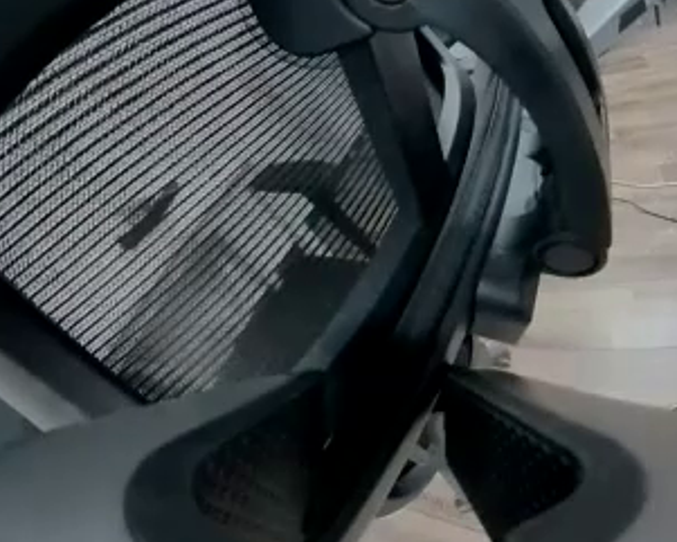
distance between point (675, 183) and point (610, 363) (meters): 0.70
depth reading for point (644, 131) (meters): 1.00
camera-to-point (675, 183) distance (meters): 0.82
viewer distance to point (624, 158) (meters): 1.02
